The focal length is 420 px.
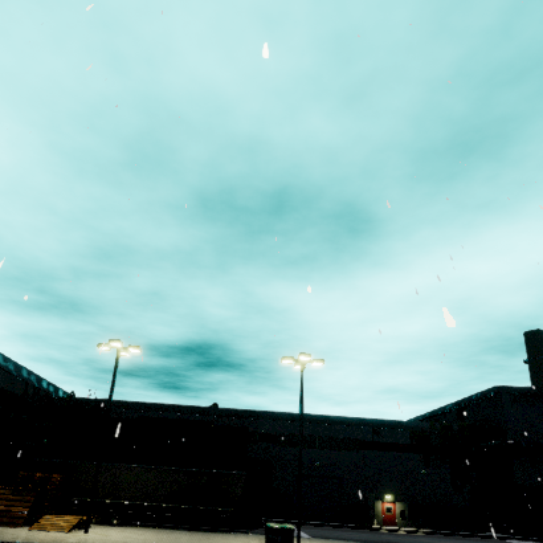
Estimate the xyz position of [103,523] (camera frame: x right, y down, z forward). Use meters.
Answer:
(-10.51, 15.96, 23.93)

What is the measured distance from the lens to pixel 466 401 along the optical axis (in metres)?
54.8

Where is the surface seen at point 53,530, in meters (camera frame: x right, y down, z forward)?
(-10.65, 12.76, 18.46)

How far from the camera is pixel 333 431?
148 feet

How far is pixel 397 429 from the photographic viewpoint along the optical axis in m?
46.0

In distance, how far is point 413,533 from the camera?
38567mm

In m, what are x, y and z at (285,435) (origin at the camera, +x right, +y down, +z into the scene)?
(1.43, 18.45, 44.67)

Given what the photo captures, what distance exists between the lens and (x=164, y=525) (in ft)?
94.7

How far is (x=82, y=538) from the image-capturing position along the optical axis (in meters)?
17.4

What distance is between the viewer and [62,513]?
2626 centimetres

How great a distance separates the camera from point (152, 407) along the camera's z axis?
44443 millimetres

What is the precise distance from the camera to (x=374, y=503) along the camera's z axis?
41793 mm
